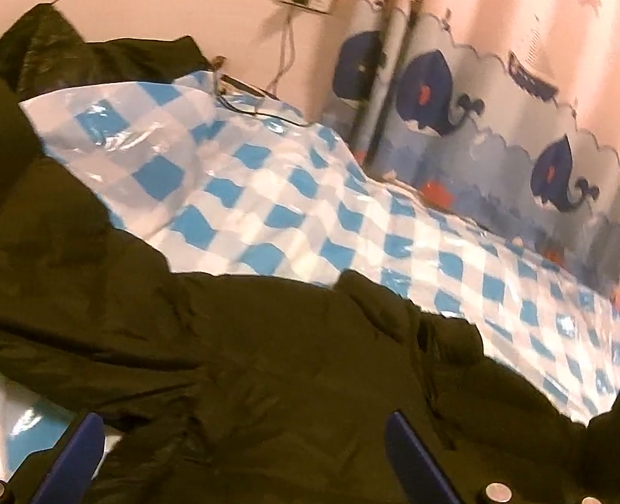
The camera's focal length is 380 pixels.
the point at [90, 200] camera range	243 millimeters
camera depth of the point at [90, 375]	174 millimeters
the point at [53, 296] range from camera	177 millimeters
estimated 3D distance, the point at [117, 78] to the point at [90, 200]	324 millimeters
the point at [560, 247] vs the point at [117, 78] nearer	the point at [117, 78]
